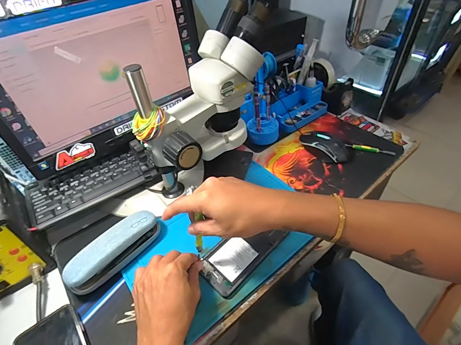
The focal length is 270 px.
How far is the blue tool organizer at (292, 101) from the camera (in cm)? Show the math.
Edges: (267, 51), (259, 146)
Actual span ≈ 23.3 cm
Span in the image = √((267 − 259)² + (146 − 51)²) = 95 px
Distance = focal length × actual span ÷ span in the image = 270 × 23.3 ÷ 95 = 66.2 cm
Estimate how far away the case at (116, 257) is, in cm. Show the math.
Edges: (66, 286), (155, 217)
Actual span ≈ 18.7 cm
Span in the image = √((155 − 66)² + (286 − 217)²) = 113 px
Distance = focal length × actual span ÷ span in the image = 270 × 18.7 ÷ 113 = 44.7 cm
